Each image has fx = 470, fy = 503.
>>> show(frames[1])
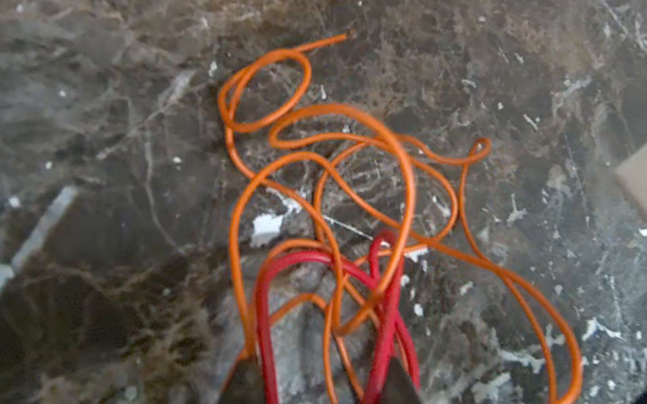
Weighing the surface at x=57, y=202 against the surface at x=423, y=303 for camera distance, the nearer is the surface at x=57, y=202.
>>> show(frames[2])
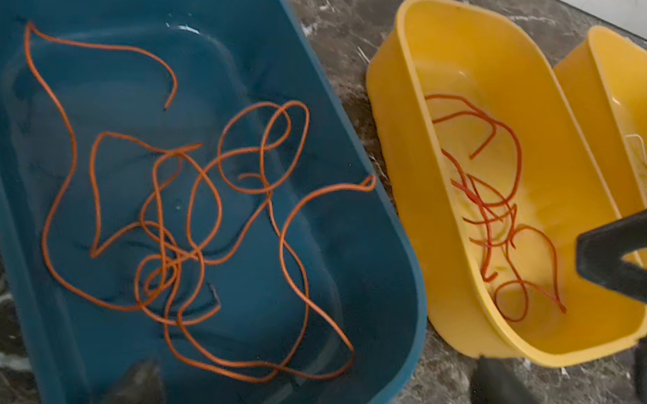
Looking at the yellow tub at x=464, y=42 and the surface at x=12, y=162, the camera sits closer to the surface at x=12, y=162.
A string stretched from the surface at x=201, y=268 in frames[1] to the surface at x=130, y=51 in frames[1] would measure 54 millimeters.
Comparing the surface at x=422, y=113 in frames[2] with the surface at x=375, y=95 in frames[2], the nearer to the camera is the surface at x=422, y=113 in frames[2].
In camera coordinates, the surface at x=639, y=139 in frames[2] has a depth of 532 millimeters.
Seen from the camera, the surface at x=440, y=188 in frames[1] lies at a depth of 170 millimeters.
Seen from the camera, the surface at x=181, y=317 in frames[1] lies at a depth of 118 millimeters.
